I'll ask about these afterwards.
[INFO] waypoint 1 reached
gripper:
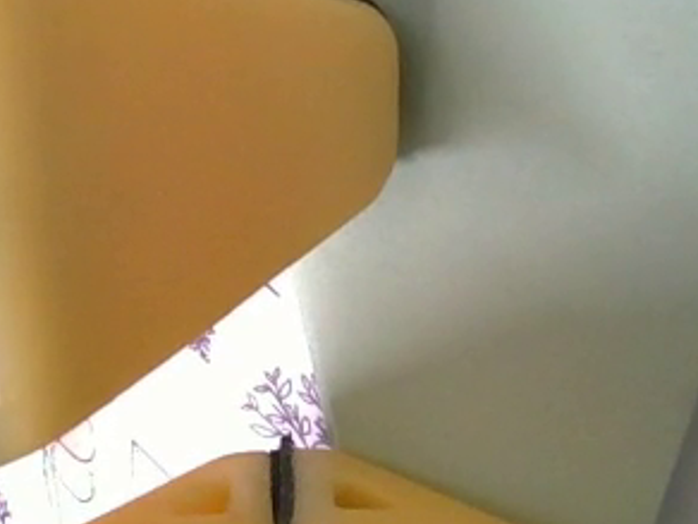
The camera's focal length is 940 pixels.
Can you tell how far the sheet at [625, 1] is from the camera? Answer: Depth: 6.5cm.
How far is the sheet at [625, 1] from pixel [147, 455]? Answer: Roughly 8.5cm in a straight line.
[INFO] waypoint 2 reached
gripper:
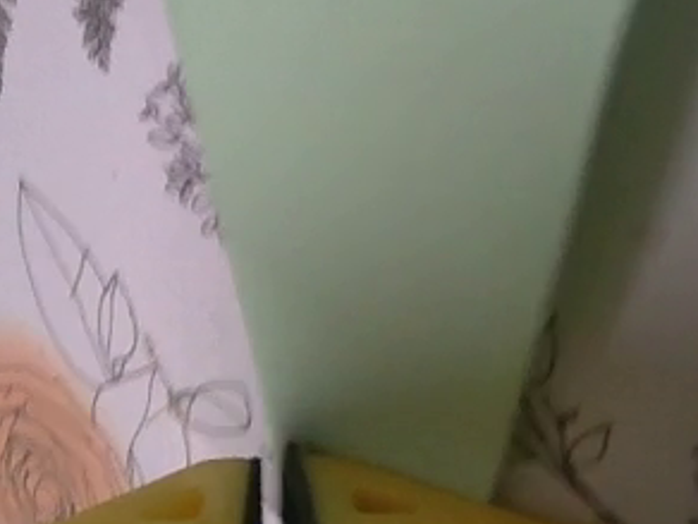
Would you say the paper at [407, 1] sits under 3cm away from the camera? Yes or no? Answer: no
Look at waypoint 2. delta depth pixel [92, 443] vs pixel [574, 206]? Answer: by 4.6cm
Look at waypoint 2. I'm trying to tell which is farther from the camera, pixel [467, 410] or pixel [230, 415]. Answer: Pixel [230, 415] is the farther one.
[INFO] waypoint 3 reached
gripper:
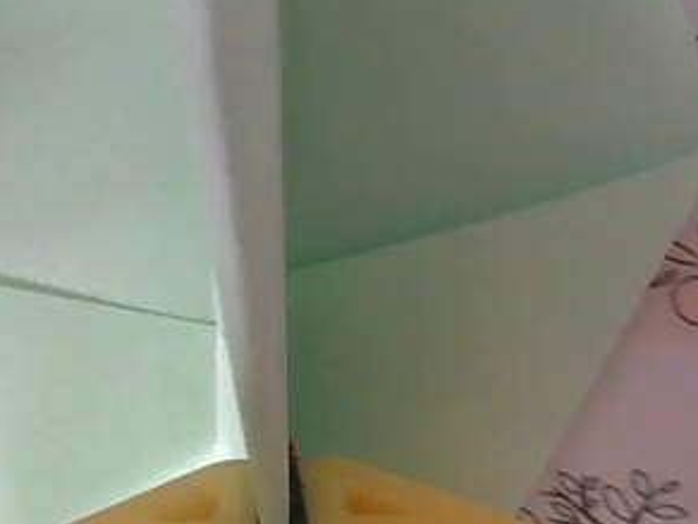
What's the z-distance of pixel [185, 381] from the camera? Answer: Around 11.2cm.
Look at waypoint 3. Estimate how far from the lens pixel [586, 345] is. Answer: Around 9.6cm.
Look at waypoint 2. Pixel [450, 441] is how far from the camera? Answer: It's 8.2cm away.
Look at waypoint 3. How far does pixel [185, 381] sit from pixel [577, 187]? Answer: Estimated: 5.1cm.
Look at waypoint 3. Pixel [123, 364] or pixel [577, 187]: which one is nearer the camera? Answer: Pixel [577, 187] is closest.
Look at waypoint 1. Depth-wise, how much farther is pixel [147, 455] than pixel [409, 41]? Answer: It's 4.6cm deeper.
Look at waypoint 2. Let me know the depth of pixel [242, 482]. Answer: Pixel [242, 482] sits about 8.5cm away.
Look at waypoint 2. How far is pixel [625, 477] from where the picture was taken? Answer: The depth is 7.7cm.
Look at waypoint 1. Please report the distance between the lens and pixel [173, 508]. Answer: Estimated at 8.0cm.
